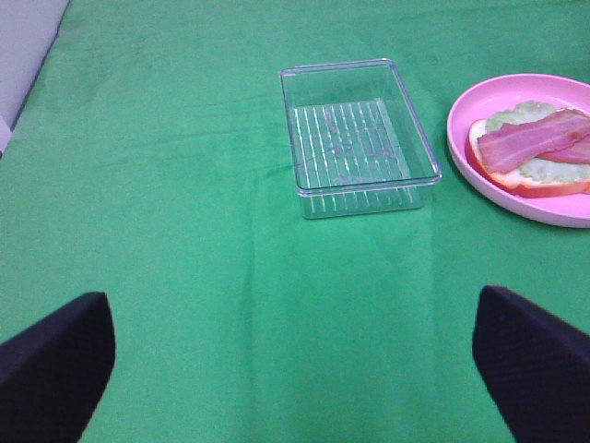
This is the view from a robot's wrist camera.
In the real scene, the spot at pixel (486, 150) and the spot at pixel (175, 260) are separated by 32 centimeters, point to point.
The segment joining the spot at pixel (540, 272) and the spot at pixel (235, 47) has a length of 47 centimeters.
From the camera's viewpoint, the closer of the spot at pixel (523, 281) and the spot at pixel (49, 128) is the spot at pixel (523, 281).
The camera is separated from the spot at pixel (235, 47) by 64 centimeters.
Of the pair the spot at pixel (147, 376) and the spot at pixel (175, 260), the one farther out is the spot at pixel (175, 260).
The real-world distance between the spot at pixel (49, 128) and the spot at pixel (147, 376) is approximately 34 centimeters.
